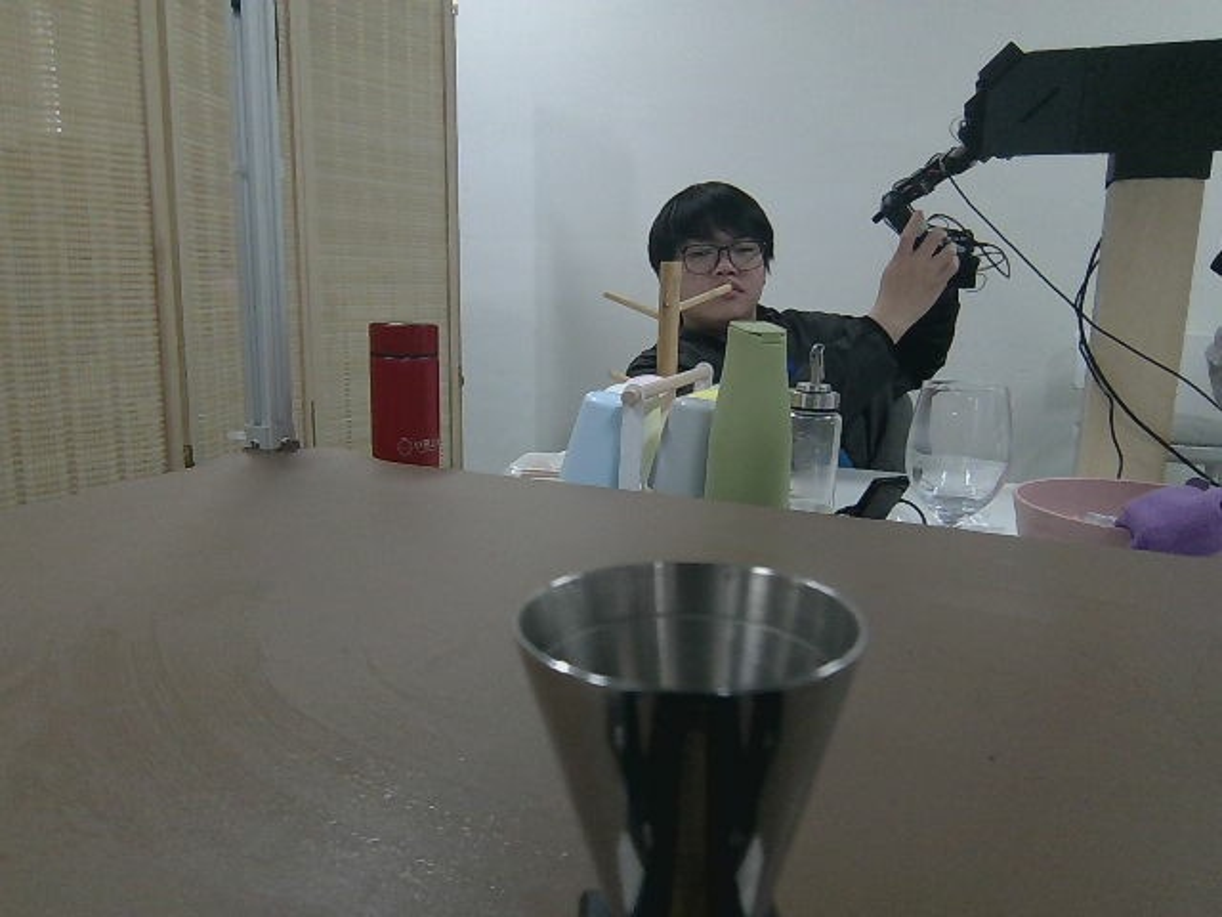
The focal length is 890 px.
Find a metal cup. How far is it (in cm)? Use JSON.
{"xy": [701, 753], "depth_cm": 13.3}
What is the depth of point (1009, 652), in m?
0.412
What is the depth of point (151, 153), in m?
1.226
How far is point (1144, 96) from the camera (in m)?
1.024
